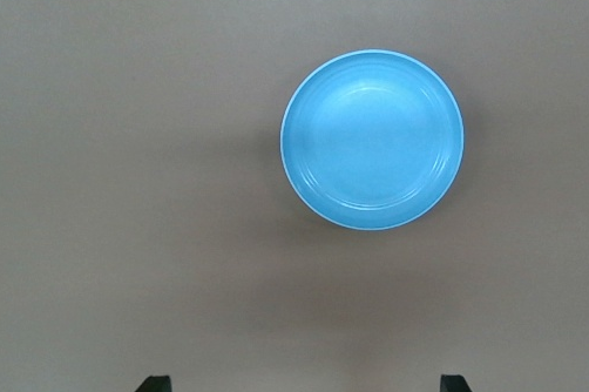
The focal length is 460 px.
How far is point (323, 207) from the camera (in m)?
0.521
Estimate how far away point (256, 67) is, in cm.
48.7
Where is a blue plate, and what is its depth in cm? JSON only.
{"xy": [372, 124], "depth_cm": 50.2}
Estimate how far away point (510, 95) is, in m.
0.495
